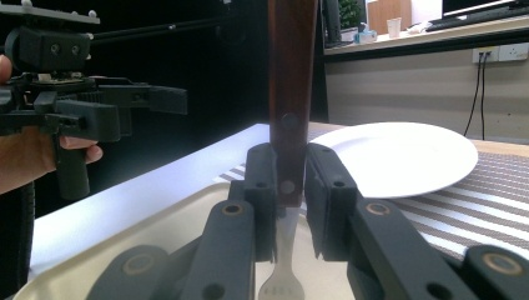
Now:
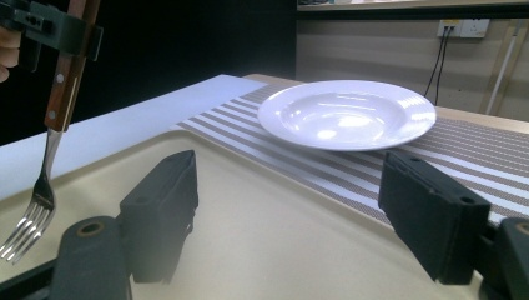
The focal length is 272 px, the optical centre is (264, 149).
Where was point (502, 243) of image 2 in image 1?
on the gripper
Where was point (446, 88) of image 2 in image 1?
[492, 113]
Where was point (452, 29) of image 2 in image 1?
[488, 54]
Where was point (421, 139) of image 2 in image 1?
[469, 179]
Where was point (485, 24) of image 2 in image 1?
[526, 46]
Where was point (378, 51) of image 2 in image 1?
[411, 84]
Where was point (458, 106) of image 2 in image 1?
[510, 132]
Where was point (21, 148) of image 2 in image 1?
[88, 206]
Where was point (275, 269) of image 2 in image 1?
out of view
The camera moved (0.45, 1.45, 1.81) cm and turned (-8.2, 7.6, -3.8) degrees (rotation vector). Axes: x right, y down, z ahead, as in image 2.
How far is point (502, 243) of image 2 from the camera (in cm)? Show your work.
In image 1: it moves with the camera, so can't triangulate
Depth ≈ 5.9 cm
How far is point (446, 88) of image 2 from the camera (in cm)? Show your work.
In image 1: (492, 113)
Lens distortion: small
Corrected for the turn = (492, 113) rotated by (8.2, -7.6, 3.8) degrees = (444, 91)
Parallax in y = 91 − 88 = 3 px, too small to triangulate
Depth ≈ 127.9 cm
